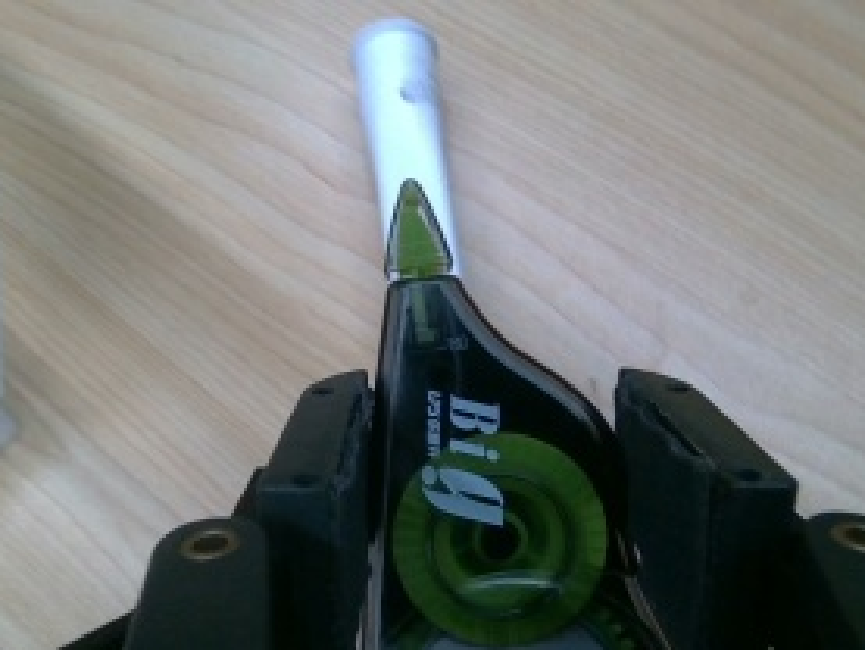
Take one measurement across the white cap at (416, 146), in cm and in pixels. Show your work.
Real size ≈ 2.0 cm
Endpoints: (371, 152), (445, 143)
Size in the image = √((445 − 371)² + (152 − 143)²) = 75 px
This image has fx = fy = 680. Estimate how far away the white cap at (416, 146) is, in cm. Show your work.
Depth = focal length × real size ÷ size in the image = 680 × 2.0 ÷ 75 = 18.1 cm
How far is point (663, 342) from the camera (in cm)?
19.0
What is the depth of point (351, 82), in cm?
21.4
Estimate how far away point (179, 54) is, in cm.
21.7
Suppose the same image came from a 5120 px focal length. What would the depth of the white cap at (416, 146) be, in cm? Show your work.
Depth = focal length × real size ÷ size in the image = 5120 × 2.0 ÷ 75 = 136.5 cm
